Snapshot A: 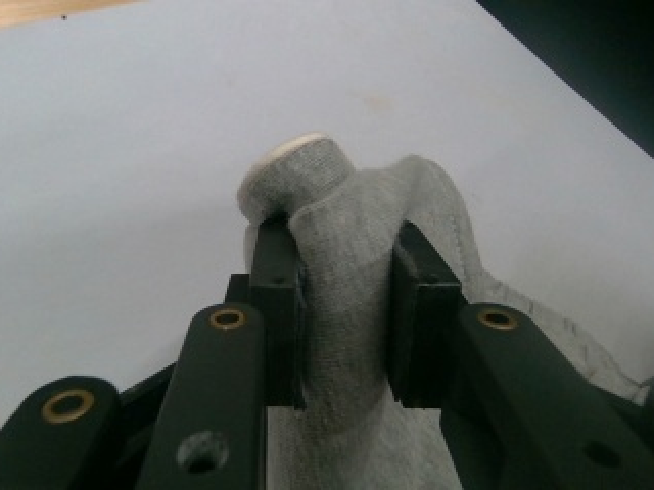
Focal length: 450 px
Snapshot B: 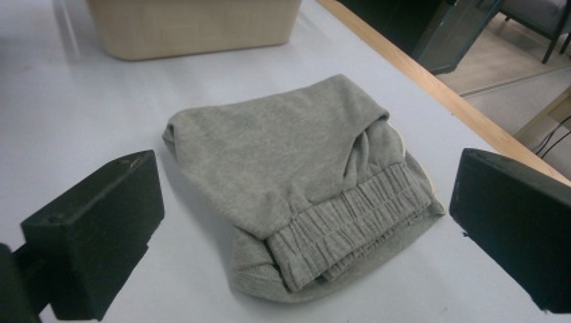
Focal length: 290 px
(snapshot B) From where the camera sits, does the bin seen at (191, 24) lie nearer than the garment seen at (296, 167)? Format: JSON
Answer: {"value": false}
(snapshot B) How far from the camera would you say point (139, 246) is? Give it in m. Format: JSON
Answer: {"value_m": 0.073}
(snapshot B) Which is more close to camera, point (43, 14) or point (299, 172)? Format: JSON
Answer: {"value": "point (299, 172)"}
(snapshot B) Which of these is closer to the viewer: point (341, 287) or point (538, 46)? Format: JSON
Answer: {"value": "point (341, 287)"}
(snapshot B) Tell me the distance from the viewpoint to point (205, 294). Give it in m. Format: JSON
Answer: {"value_m": 0.197}
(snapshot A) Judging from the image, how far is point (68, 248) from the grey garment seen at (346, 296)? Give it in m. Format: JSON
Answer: {"value_m": 0.151}
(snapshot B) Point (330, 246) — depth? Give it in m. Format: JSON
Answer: {"value_m": 0.201}
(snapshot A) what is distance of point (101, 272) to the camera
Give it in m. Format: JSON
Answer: {"value_m": 0.185}
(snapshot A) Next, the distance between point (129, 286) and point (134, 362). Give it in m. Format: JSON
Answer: {"value_m": 0.033}
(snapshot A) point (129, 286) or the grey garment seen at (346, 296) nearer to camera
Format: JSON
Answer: {"value": "grey garment seen at (346, 296)"}
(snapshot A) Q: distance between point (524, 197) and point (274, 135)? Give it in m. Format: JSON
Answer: {"value_m": 0.192}
